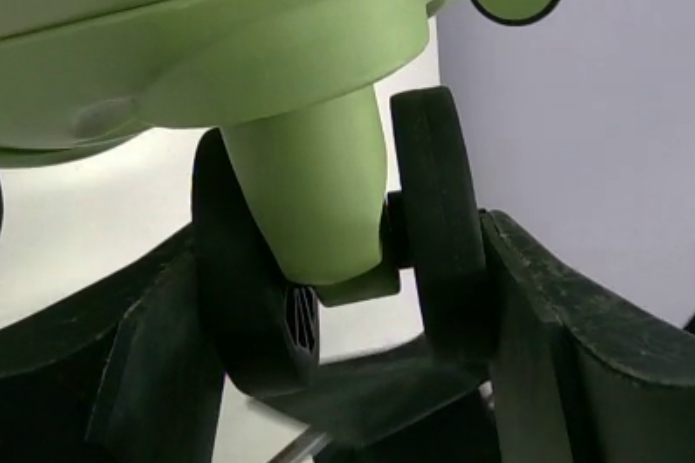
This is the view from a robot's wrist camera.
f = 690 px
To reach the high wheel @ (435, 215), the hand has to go right.
